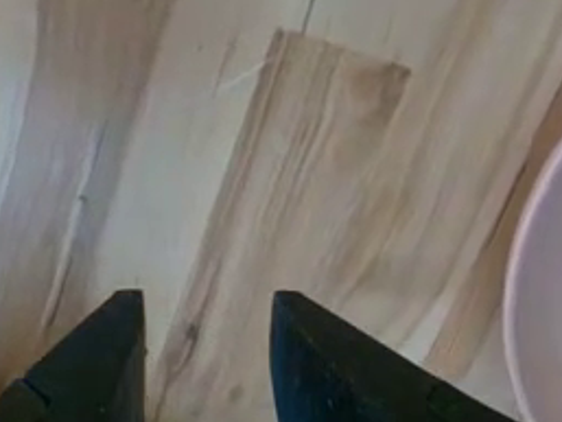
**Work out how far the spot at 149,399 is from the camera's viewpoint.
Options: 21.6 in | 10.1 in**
10.1 in

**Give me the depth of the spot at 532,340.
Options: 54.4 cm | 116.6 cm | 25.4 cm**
25.4 cm

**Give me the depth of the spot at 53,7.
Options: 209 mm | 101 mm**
209 mm

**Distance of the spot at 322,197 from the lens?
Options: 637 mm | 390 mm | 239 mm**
239 mm

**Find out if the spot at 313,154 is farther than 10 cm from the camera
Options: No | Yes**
Yes

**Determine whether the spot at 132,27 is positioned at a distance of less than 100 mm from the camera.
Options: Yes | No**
No

